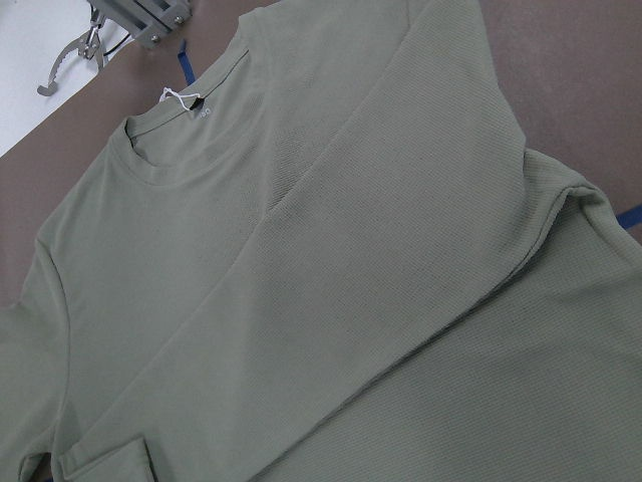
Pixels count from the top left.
Input: Give me the depth of the surface at column 354, row 15.
Output: 0.40 m
Input: Give me the depth of the surface at column 430, row 160.
Output: 0.34 m
Input: Give me the depth of the surface at column 399, row 144.
Output: 0.35 m
Input: Give me the depth of the surface at column 246, row 59.
Output: 0.44 m
Input: Give me the depth of the surface at column 434, row 96.
Output: 0.34 m
